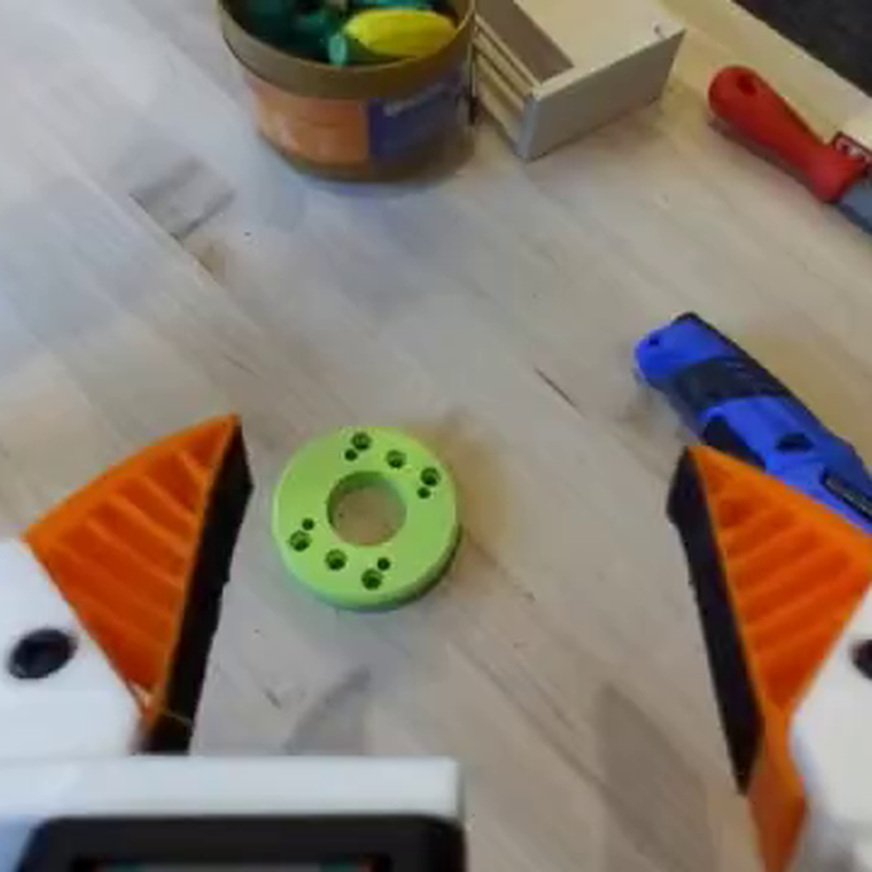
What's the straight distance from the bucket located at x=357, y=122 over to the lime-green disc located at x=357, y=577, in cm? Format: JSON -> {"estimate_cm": 23.7}
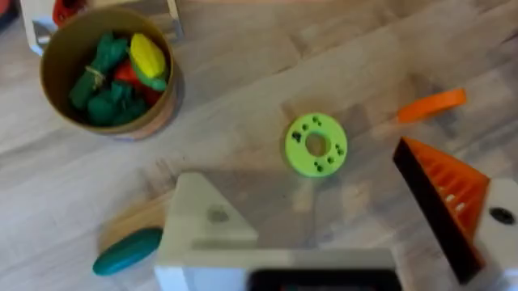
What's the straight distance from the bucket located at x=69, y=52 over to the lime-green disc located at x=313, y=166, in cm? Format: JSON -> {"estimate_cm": 32.8}
